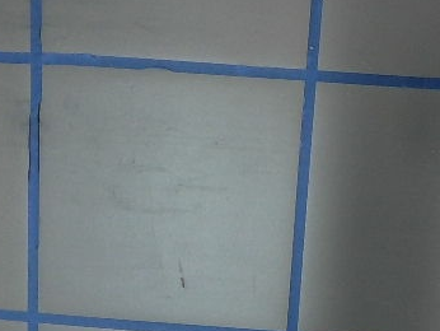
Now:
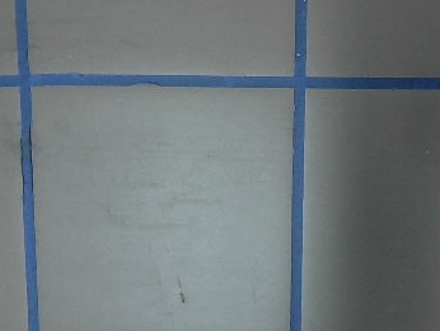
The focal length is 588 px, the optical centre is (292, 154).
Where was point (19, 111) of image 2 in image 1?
[29, 88]
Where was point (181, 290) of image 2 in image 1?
[181, 275]
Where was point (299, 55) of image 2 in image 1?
[312, 48]
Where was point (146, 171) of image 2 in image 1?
[154, 155]
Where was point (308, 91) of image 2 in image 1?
[319, 84]
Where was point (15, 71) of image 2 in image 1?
[27, 49]
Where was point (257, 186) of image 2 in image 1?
[263, 176]
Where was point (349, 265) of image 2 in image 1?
[349, 258]
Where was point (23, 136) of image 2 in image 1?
[32, 114]
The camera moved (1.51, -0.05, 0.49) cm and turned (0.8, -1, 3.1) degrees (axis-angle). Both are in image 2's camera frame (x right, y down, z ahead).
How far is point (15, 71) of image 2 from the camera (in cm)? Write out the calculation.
Same point in image 1: (27, 49)
Lens distortion: small
Without the rotation = (27, 49) rotated by (-0.8, 1, -3.1) degrees = (35, 72)
Disparity in x = 35 − 15 = 20 px
Pixels from centre = 35 − 292 = -257 px
Depth = (focal length × move right − pixels from centre × move ahead) ÷ disparity = (588 × 1.51 − (-257) × 0.49) ÷ 20 = (887.88 − (-125.93)) ÷ 20 = 1013.81 ÷ 20 = 50.7 cm
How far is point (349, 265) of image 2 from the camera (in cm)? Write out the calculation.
Same point in image 1: (349, 258)
Lens distortion: small
Without the rotation = (349, 258) rotated by (-0.8, 1, -3.1) degrees = (365, 263)
Disparity in x = 365 − 349 = 16 px
Pixels from centre = 365 − 292 = 73 px
Depth = (focal length × move right − pixels from centre × move ahead) ÷ disparity = (588 × 1.51 − 73 × 0.49) ÷ 16 = (887.88 − 35.77) ÷ 16 = 852.11 ÷ 16 = 53.3 cm
